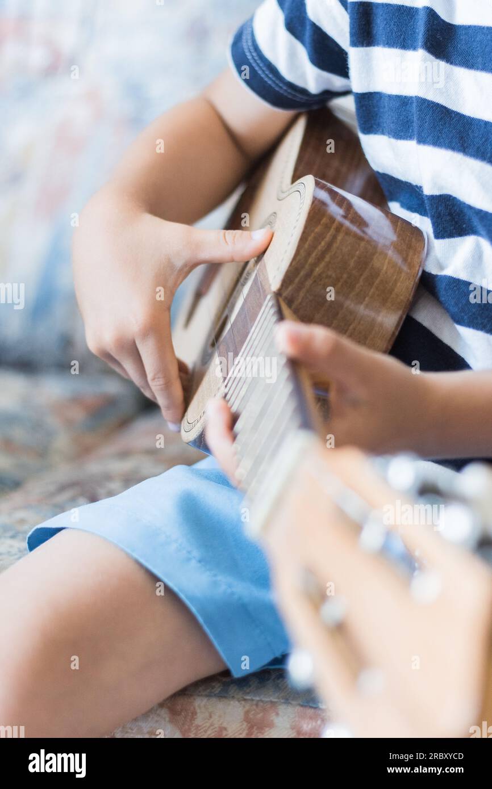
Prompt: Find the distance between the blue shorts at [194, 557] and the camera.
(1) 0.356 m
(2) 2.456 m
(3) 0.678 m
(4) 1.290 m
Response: 3

